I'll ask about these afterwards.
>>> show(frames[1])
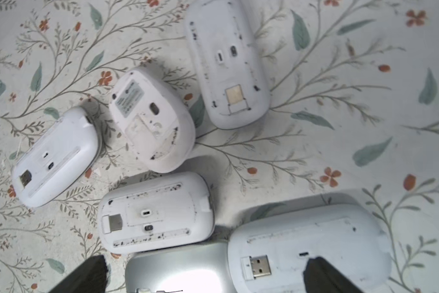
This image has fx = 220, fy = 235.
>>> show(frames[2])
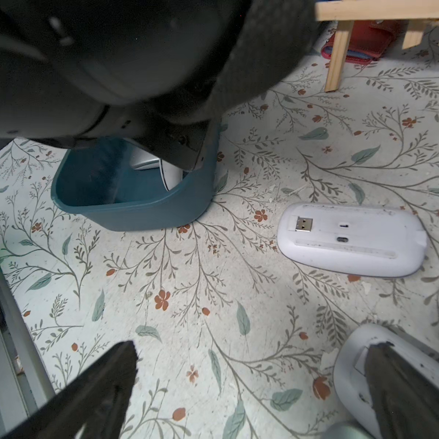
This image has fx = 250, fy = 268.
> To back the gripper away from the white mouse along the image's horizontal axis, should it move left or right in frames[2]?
Left.
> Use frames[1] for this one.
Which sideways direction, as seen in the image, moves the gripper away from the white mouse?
Right.
